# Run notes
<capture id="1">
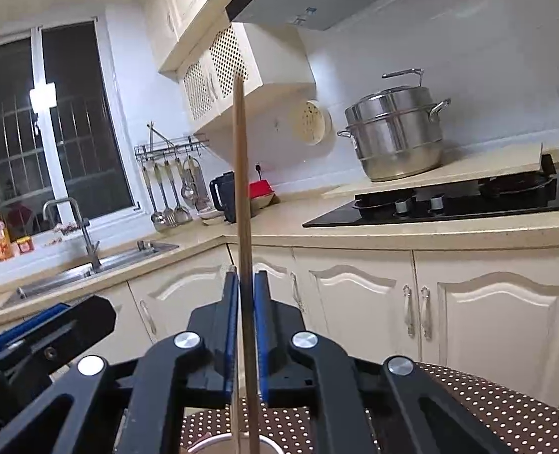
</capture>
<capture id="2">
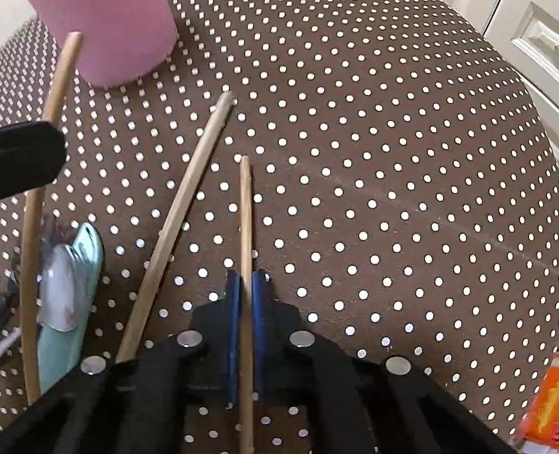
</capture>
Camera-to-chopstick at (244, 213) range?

13.7 cm

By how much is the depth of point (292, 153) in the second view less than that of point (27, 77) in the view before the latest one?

103.2 cm

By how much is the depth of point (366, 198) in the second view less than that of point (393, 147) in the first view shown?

65.2 cm

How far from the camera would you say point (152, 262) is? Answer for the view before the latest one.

105.5 cm

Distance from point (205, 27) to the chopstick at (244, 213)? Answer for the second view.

14.8 cm

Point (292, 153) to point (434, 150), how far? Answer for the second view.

8.0 cm

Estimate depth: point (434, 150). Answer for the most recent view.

15.3 cm

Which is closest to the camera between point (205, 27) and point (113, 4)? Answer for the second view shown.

point (113, 4)

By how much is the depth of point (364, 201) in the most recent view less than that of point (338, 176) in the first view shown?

128.1 cm

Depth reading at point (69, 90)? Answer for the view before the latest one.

135.3 cm

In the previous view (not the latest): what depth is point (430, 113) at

73.5 cm

